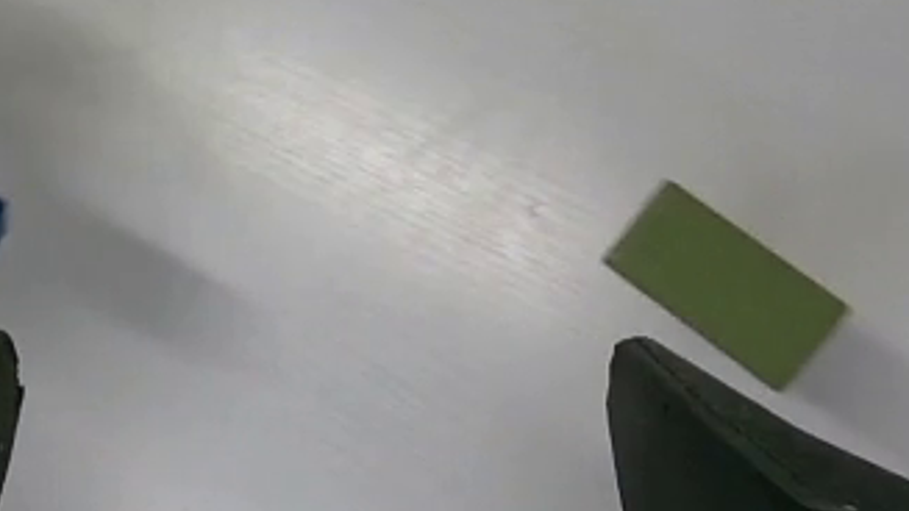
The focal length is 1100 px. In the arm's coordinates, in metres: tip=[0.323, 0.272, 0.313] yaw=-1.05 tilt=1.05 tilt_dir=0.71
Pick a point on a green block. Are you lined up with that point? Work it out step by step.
Green block: pixel (688, 256)
Spot straight below the gripper: (576, 377)
Offset right in the picture ≈ 0.046 m
Offset up in the picture ≈ 0.032 m
Picture right, in the arm's axes = (cos(yaw), sin(yaw)) = (cos(-1.05), sin(-1.05)) = (0.498, -0.867)
Picture up, in the arm's axes = (-sin(yaw), cos(yaw)) = (0.867, 0.498)
Move = offset right · picture right + offset up · picture up = 0.046 · (0.498, -0.867) + 0.032 · (0.867, 0.498) = (0.051, -0.024) m
Goal = tip + move = (0.323, 0.272) + (0.051, -0.024) = (0.374, 0.248) m
Length of the move = √(0.051² + (-0.024)²) = 0.056 m
Lined up (within 0.02 m)? 0.056 ≥ 0.02, so no
